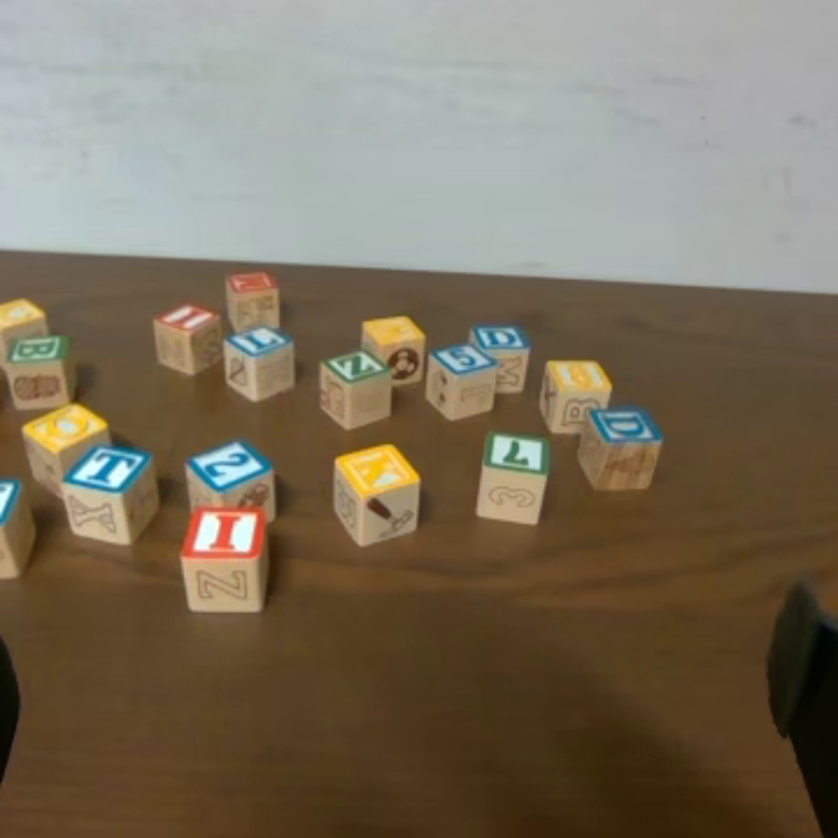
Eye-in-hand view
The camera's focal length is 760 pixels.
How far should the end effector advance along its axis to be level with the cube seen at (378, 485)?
21.5 centimetres forward.

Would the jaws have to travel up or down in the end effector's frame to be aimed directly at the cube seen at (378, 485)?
Down.

